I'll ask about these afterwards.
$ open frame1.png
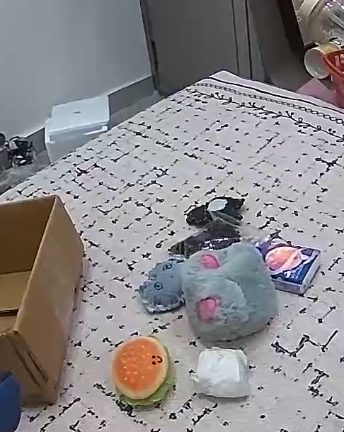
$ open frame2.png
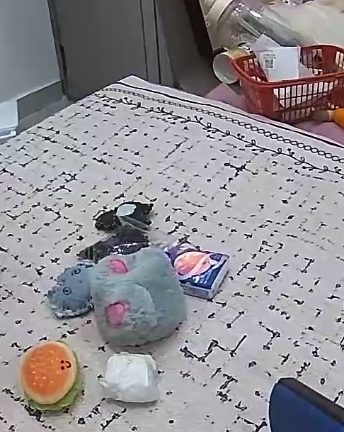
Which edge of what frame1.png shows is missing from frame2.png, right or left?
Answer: left
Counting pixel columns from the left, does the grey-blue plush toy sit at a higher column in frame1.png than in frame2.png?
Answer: yes
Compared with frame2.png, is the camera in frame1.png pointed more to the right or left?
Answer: left
